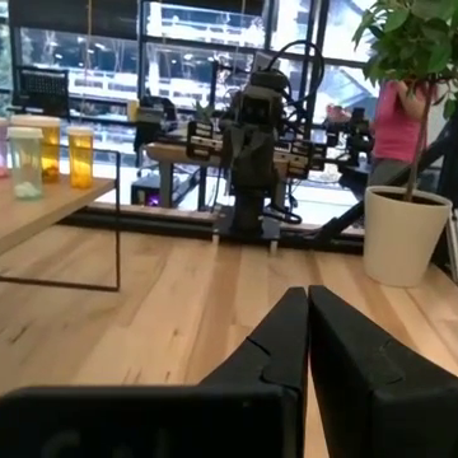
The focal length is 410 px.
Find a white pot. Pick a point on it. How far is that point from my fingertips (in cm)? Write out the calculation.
Where the fingertips would meet: pixel (305, 304), depth: about 11.0 cm
White pot: pixel (403, 223), depth: about 59.4 cm
Ahead = object depth - fingertip depth = 59.4 - 11.0 = 48.4 cm
Right of the fingertips: about 18.7 cm
Down from the fingertips: about -3.3 cm
Total distance = sqrt(ahead^2 + right^2 + down^2) = sqrt(48.4^2 + 18.7^2 + (-3.3)^2) = 52.0 cm
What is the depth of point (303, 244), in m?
0.775
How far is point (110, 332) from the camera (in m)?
0.444
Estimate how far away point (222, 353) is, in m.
0.431
